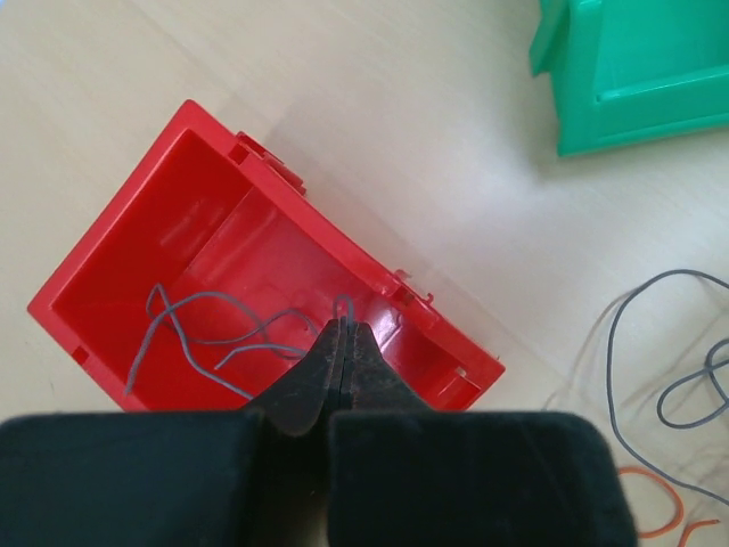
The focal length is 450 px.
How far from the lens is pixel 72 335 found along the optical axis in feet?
0.636

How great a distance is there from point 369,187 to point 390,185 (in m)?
0.012

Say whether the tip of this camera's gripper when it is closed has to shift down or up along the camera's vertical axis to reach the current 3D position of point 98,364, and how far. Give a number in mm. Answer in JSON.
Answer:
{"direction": "down", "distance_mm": 20}

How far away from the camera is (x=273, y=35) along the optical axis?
0.262 m

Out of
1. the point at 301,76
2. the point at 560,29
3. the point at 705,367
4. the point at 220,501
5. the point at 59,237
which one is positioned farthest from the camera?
the point at 59,237

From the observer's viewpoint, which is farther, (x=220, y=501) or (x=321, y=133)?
(x=321, y=133)

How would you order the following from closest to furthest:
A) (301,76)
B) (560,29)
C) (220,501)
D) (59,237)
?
(220,501), (560,29), (301,76), (59,237)

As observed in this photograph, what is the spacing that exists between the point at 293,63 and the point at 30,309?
7.38 inches

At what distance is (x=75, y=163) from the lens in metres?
0.283

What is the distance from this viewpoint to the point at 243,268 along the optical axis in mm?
260

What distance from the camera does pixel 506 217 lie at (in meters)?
0.240

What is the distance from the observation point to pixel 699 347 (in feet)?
0.732

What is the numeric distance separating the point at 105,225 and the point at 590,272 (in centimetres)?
23.4

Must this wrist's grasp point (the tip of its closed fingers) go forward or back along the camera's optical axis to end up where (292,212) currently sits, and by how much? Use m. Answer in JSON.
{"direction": "forward", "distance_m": 0.028}

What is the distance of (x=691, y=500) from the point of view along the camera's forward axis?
223mm

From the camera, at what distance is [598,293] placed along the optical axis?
0.231 m

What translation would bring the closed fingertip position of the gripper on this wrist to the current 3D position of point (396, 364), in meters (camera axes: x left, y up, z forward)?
(-0.022, -0.029, 0.093)

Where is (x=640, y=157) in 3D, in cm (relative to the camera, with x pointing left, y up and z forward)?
(-14.2, 6.3, 22.9)

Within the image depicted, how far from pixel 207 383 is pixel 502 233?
0.177m

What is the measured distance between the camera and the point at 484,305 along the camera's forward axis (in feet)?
0.790

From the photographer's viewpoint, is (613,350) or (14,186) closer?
(613,350)

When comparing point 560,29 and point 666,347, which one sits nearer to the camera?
point 560,29

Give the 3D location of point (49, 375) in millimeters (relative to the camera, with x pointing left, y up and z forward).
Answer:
(205, -62, 284)

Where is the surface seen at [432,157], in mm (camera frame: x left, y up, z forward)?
(-36, 67, 246)

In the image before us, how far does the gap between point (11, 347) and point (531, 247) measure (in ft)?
1.082

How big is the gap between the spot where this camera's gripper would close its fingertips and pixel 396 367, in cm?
10.0

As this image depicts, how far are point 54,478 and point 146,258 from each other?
213mm
